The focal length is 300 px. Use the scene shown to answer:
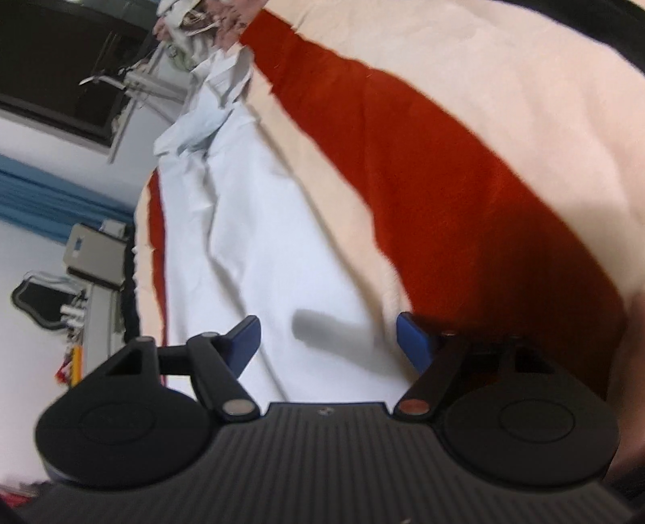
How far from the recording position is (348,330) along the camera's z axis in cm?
16.4

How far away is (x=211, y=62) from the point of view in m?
0.435

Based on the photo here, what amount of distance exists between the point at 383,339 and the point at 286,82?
0.290 meters

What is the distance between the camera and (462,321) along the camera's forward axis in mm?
128

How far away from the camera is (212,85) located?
0.426 m

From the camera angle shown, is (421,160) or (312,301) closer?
(421,160)

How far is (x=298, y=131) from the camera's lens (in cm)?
25.8

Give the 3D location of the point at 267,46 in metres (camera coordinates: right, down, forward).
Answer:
(-0.094, -0.318, 0.383)

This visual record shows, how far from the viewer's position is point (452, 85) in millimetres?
157

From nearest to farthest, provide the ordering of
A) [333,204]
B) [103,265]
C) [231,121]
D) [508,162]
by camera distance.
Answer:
1. [508,162]
2. [333,204]
3. [231,121]
4. [103,265]

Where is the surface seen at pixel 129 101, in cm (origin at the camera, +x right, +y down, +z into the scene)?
(-118.5, -88.9, 133.8)

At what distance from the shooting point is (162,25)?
0.860m

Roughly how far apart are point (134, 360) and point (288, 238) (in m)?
0.146

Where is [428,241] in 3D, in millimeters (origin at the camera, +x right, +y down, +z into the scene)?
(52, -5, 149)

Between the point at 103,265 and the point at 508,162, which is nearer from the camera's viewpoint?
the point at 508,162

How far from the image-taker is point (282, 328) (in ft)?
0.636

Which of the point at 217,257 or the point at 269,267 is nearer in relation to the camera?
the point at 269,267

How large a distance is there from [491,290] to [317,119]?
200 millimetres

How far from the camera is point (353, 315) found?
0.540 feet

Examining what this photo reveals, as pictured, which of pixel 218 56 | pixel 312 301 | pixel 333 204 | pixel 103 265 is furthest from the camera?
pixel 103 265

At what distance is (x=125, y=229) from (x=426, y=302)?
2.048 m

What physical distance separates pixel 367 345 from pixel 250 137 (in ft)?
0.751

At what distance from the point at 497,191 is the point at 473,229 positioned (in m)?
0.023
